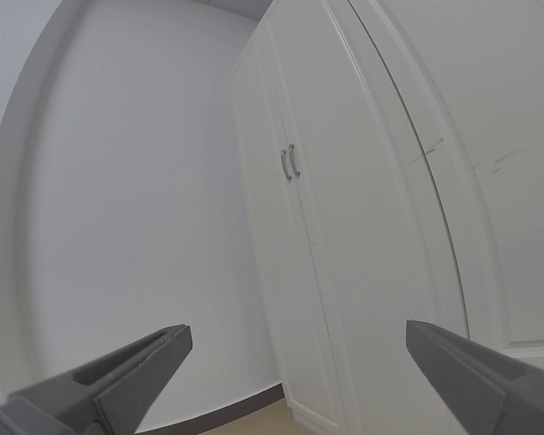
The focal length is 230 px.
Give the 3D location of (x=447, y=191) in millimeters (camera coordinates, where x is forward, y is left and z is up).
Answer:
(336, -301, 44)

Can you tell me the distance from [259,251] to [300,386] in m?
0.572

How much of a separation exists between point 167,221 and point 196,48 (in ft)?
3.968

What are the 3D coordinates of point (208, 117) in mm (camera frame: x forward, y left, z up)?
(1299, 382, 583)

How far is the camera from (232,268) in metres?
1.165

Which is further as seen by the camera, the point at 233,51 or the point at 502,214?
the point at 233,51

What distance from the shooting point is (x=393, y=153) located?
1.389 feet

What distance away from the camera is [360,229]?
0.519 metres

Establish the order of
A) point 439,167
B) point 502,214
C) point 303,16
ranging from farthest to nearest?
point 303,16
point 439,167
point 502,214

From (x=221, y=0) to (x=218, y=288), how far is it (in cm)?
217.2

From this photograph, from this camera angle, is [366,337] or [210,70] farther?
[210,70]

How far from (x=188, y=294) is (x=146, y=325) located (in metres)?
0.232

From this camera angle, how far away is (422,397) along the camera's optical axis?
376 mm

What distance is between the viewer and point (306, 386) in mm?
756

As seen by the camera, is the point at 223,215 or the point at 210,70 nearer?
the point at 223,215

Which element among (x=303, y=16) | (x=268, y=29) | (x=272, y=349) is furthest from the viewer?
(x=272, y=349)

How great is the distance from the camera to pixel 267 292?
0.942 meters

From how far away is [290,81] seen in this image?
706mm

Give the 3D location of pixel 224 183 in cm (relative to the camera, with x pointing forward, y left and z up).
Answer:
(125.6, 25.9, 18.2)

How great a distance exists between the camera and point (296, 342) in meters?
0.785

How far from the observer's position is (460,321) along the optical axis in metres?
0.320

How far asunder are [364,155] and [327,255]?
0.932 feet

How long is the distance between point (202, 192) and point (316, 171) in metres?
0.731
